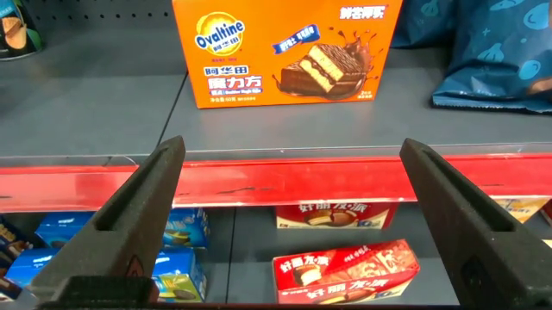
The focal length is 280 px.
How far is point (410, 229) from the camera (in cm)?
63.9
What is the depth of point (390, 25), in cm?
23.1
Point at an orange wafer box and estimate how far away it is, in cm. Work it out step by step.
Pixel: (360, 274)
Endpoints: (276, 285), (418, 265)
Apparent span = √((418 - 276)² + (285 - 265)²) = 143 px
Physical span ≈ 24.7 cm
Depth = focal length × physical span / apparent span = 280 × 24.7 / 143 = 48.4 cm
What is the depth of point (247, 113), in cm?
27.3
